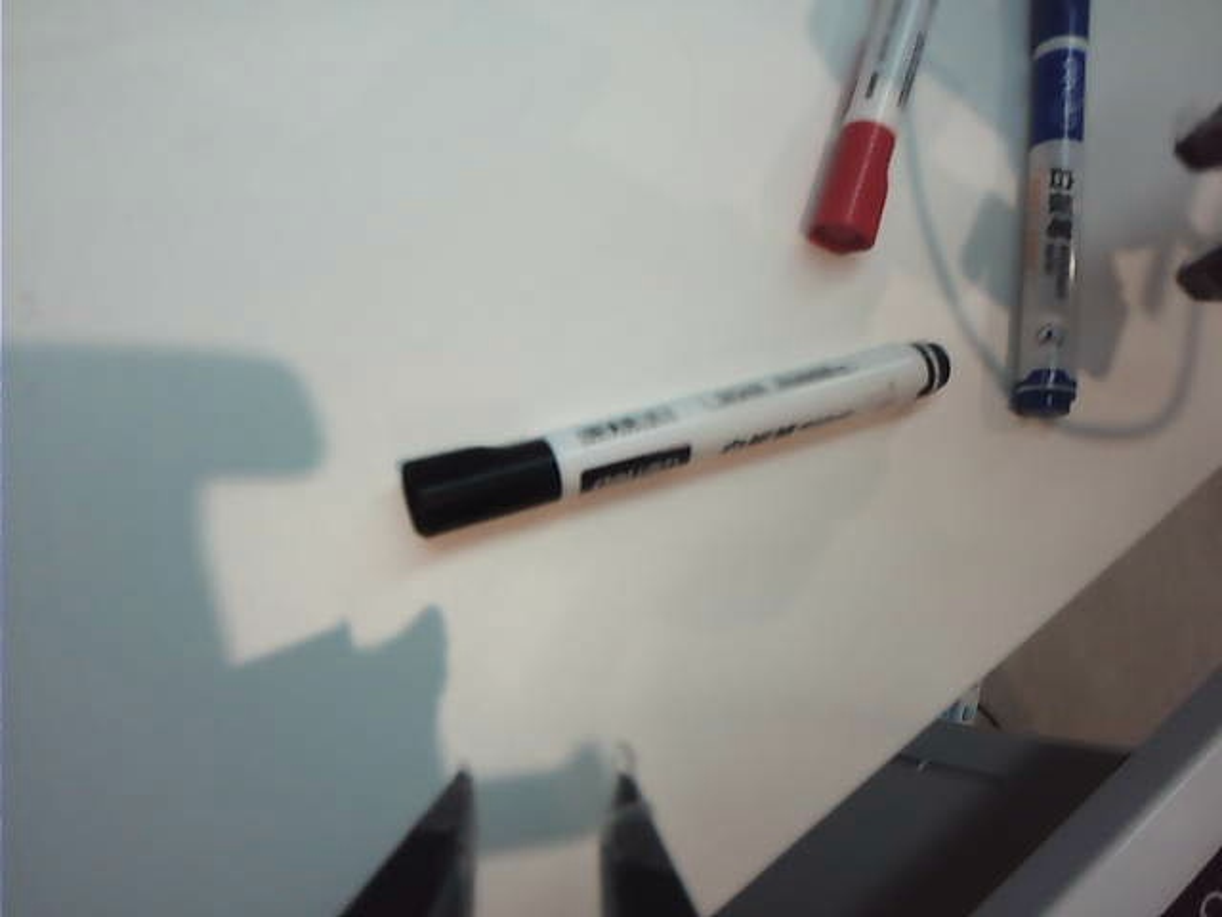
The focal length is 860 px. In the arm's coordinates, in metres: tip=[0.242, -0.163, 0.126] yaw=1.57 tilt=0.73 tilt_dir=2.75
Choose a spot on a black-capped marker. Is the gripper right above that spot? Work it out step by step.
Black-capped marker: at (669, 436)
Going straight down, the gripper lands at: (434, 704)
Gap right in the image: about 0.047 m
Gap up in the image: about 0.059 m
Image right, in the arm's axes = (cos(yaw), sin(yaw)) = (cos(1.57), sin(1.57)) = (0.001, 1.000)
Image up, in the arm's axes = (-sin(yaw), cos(yaw)) = (-1.000, 0.001)
Move = gap right * image right + gap up * image up = 0.047 * (0.001, 1.000) + 0.059 * (-1.000, 0.001) = (-0.059, 0.047) m
Target = tip + move = (0.242, -0.163) + (-0.059, 0.047) = (0.183, -0.116) m
Distance to move = sqrt((-0.059)^2 + 0.047^2) = 0.075 m
Lined up (within 0.02 m)? 0.075 >= 0.02, so no
